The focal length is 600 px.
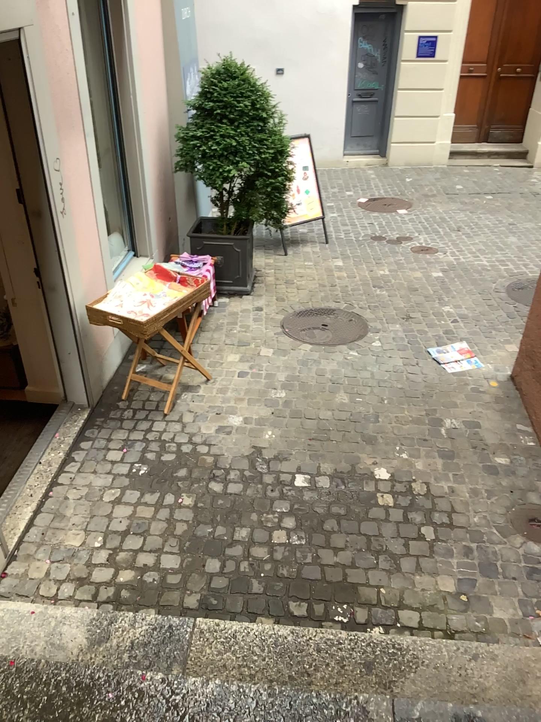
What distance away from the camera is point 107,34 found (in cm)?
427

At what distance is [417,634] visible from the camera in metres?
2.52

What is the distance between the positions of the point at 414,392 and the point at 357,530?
1.34 metres

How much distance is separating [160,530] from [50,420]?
1.17 m

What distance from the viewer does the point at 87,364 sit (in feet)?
12.4

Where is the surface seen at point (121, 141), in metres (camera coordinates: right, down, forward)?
(-1.15, -1.64, 4.65)

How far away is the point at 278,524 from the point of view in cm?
311

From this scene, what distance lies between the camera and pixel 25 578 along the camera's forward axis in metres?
2.77

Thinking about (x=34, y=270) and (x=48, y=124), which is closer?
(x=48, y=124)

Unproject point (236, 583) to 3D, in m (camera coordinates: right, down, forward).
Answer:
(-0.15, 1.07, 2.79)

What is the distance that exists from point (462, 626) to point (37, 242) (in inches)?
113

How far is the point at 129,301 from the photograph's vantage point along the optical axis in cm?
374

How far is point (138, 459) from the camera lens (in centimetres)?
351

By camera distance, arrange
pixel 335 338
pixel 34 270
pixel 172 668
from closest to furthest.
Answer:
pixel 172 668, pixel 34 270, pixel 335 338

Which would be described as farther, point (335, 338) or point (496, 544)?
point (335, 338)

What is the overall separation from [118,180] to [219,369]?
1.77 metres

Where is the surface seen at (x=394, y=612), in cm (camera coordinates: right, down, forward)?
(55, 114, 265)

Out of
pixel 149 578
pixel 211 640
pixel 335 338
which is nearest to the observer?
pixel 211 640

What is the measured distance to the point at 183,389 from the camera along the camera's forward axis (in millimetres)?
4141

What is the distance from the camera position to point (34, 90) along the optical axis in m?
3.02

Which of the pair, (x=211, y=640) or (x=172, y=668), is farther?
(x=211, y=640)

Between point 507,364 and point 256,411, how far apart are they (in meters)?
1.92

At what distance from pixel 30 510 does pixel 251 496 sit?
1.15 m
